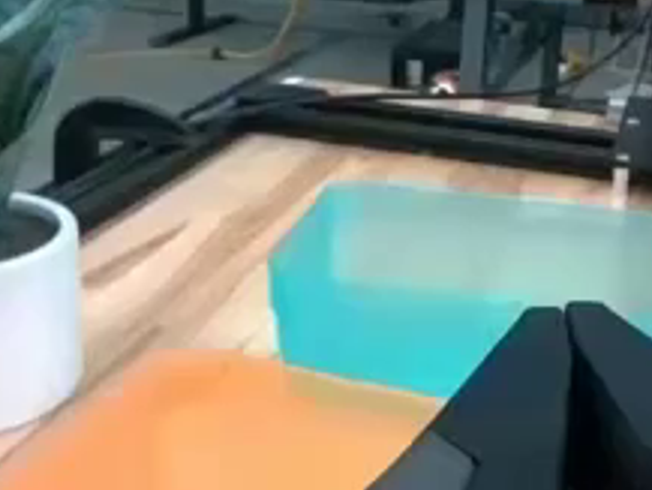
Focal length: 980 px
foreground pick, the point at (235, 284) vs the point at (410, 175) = the point at (235, 284)
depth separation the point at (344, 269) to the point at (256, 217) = 111 millimeters
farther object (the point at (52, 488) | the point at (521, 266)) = the point at (521, 266)
